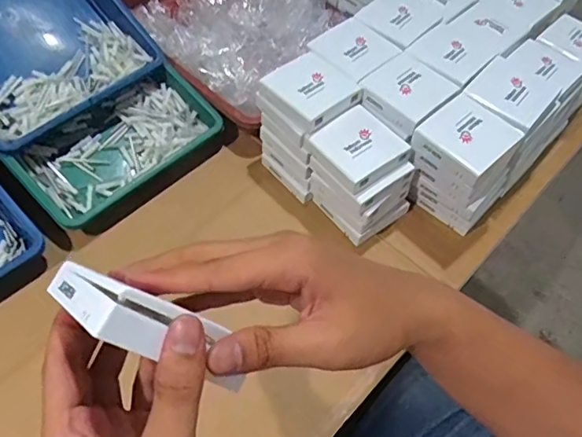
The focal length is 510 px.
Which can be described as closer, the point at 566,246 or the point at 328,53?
the point at 328,53

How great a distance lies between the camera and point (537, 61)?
64.0cm

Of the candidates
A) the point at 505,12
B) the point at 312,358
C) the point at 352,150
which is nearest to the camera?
the point at 312,358

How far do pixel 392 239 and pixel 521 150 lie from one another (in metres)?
0.179

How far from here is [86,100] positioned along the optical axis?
61.3cm

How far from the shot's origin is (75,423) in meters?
0.245

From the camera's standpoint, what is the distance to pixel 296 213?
0.627 metres

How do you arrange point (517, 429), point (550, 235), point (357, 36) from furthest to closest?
point (550, 235), point (357, 36), point (517, 429)

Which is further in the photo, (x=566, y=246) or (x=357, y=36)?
(x=566, y=246)

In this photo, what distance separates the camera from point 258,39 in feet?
2.354

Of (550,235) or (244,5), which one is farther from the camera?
(550,235)

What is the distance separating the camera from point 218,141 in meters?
0.673

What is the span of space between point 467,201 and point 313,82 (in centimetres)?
21.8

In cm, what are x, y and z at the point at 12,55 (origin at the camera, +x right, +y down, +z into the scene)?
(-34.5, -20.3, 62.9)

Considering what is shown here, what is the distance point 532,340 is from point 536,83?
1.259 ft

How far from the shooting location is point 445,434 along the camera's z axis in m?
0.463

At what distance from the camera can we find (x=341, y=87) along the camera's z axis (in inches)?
22.84

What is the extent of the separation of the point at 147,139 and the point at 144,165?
36 mm

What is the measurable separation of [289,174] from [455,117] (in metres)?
0.205

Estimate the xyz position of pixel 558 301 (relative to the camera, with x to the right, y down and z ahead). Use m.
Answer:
(0.760, 0.236, 1.441)

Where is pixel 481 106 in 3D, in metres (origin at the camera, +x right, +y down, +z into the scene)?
(0.213, -0.125, 0.566)

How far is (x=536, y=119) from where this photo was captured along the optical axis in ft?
1.877

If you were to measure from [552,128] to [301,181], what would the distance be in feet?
1.071
